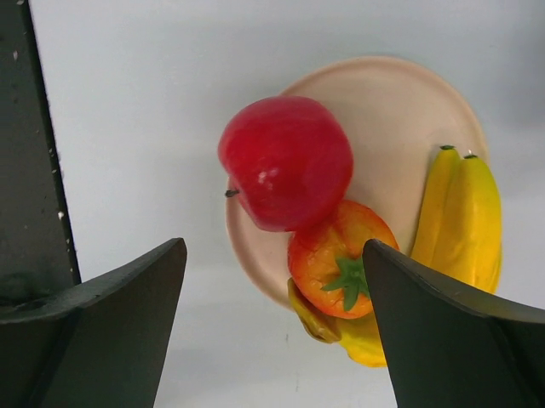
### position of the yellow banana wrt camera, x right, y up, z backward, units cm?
(12.1, -0.7, -21.5)

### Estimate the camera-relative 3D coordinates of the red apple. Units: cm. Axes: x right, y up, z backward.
(0.7, 2.1, -17.3)

